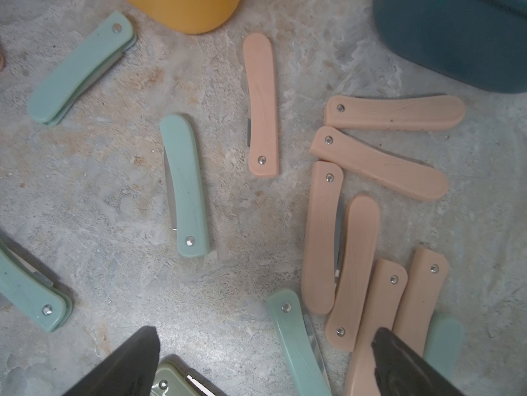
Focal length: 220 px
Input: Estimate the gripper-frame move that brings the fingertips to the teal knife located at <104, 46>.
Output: Left: 12.4cm, up: 11.6cm, forward: 14.1cm
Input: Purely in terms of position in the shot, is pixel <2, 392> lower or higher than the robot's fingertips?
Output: Lower
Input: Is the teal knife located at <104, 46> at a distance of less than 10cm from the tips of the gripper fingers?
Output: No
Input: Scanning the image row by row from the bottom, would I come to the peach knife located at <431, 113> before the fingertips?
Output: No
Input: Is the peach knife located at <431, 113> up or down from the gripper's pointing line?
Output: Up
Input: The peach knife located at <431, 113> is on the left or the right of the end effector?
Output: Right
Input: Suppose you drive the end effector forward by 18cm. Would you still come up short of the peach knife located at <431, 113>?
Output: No
